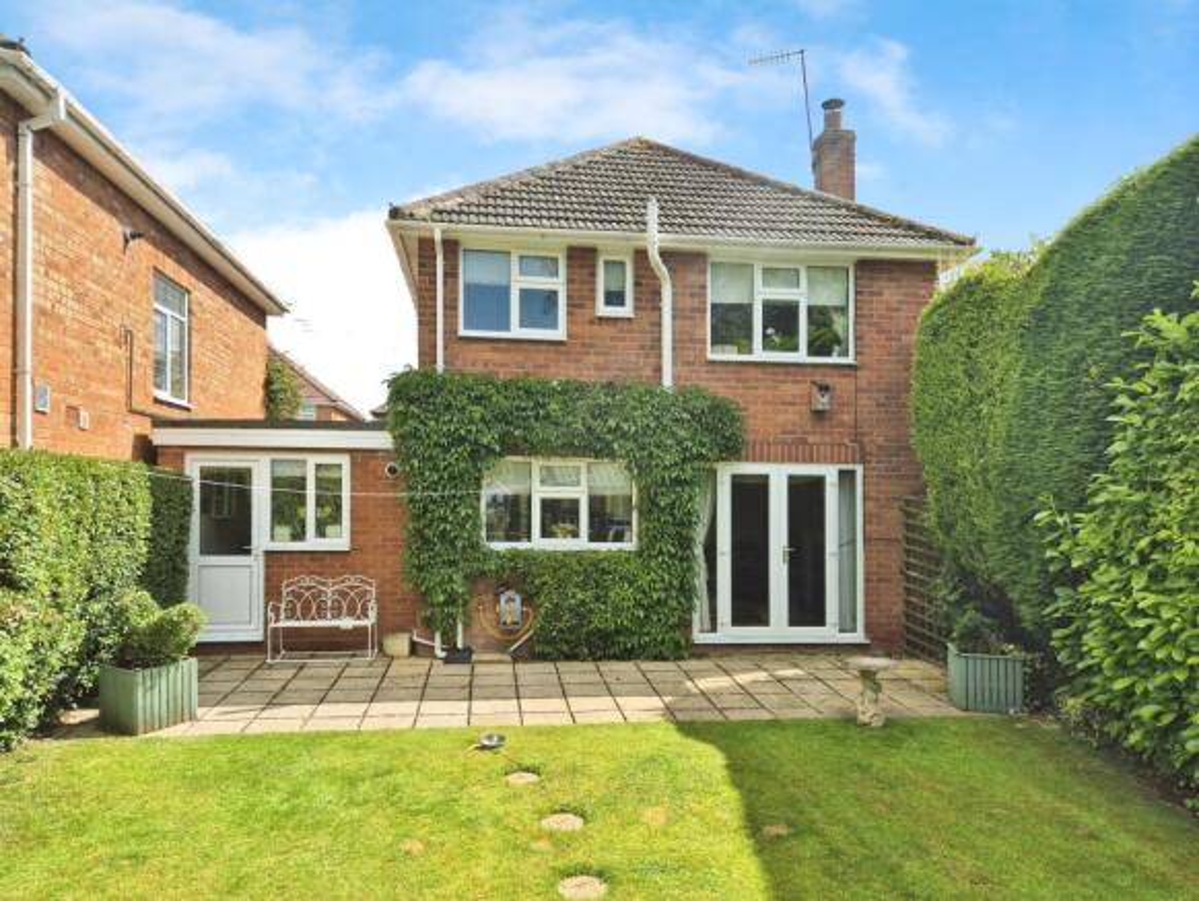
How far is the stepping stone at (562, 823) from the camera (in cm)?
494.5
